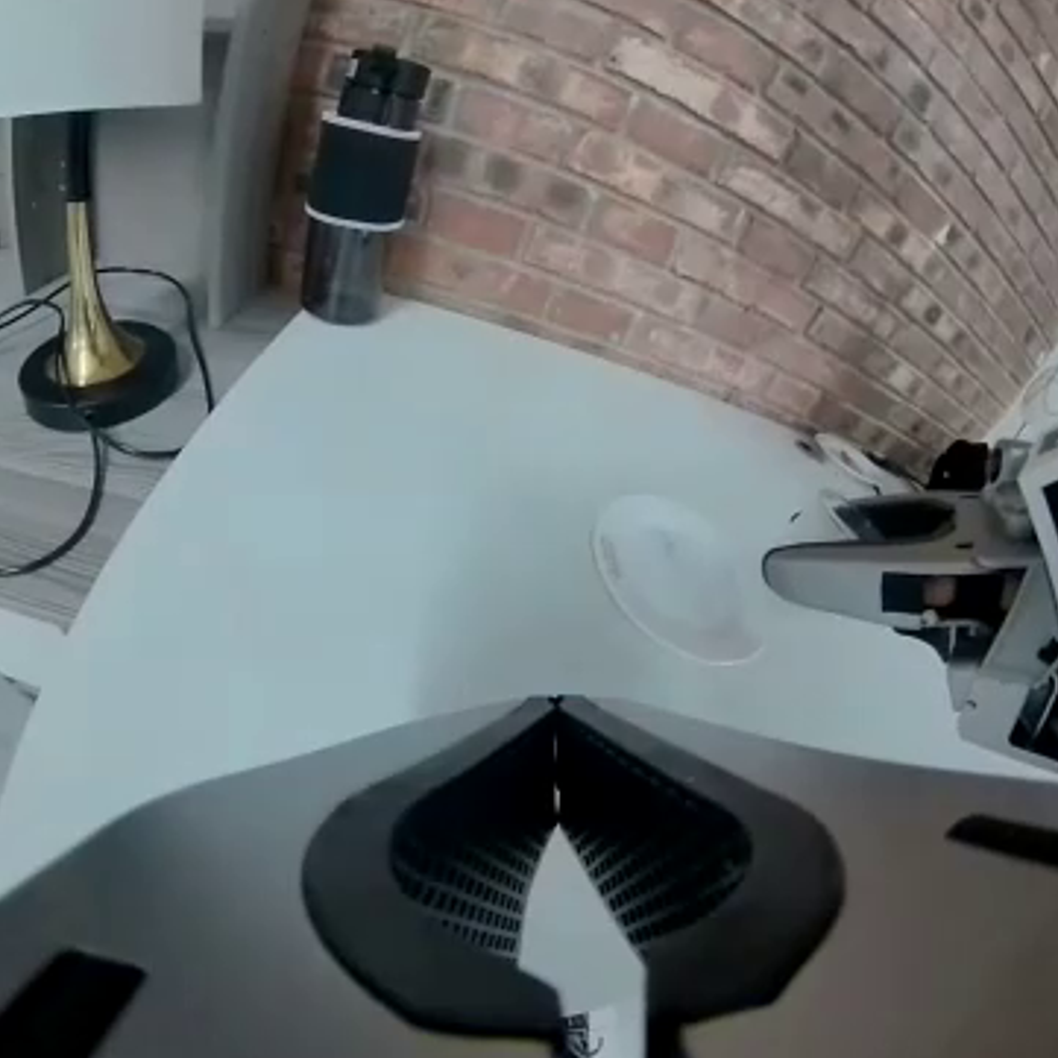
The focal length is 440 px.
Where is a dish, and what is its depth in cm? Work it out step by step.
Position in the image: (678, 581)
Endpoints: (606, 507), (755, 656)
Apparent span = √((755 - 606)² + (656 - 507)²) = 211 px
True span ≈ 15.1 cm
Distance from the camera = focal length · true span / apparent span = 440 · 15.1 / 211 = 31.5 cm
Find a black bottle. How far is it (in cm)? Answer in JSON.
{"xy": [353, 189], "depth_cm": 31.2}
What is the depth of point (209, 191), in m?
0.28
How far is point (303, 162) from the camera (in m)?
0.38
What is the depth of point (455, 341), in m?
0.46
